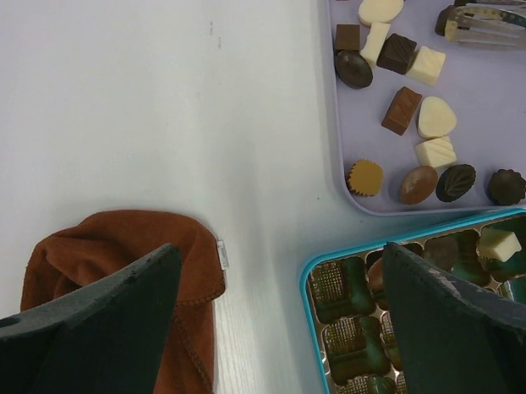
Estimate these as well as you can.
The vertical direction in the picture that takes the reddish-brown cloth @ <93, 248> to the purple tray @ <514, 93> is up.
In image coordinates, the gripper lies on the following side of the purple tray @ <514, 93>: left.
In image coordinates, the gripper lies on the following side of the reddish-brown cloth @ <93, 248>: right.
